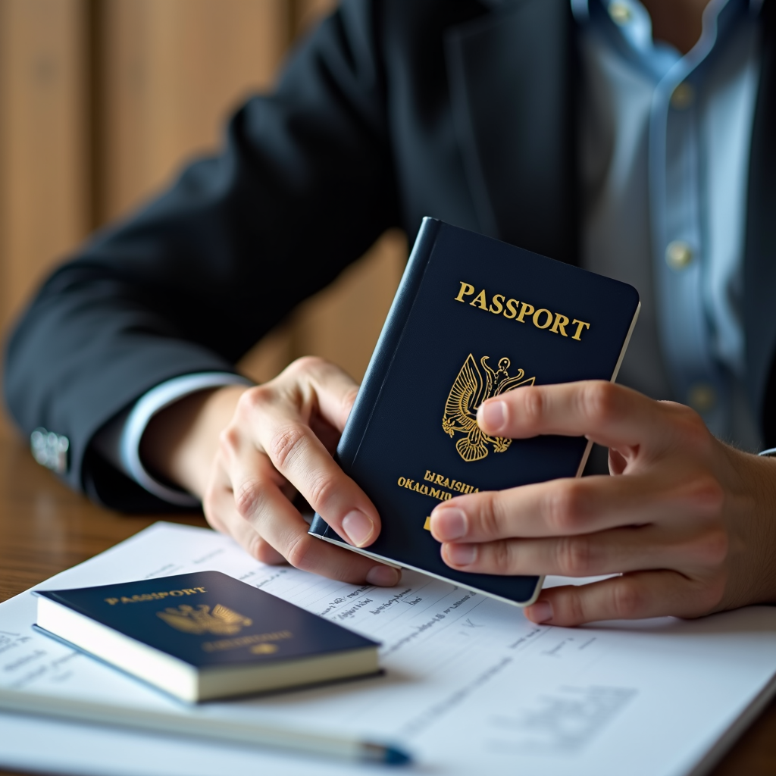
I want to know how far point column 279, row 667 is from the camera. (Unit: mm) No need to be exact. -> 419
Okay, point column 76, row 437 versus point column 502, row 417: which one's closer to the camera? -> point column 502, row 417
Estimate the true distance between point column 540, row 307 and the passport cover at column 458, row 367. (Unit: mm) No need to be exact. -> 36
Tell me the distance between the camera and point column 540, row 307. (Unit: mm) No need to be exact. -> 474
So how far away from us is the passport cover at column 458, row 367 in this picture? (Unit: mm) No need to be exact. -> 476
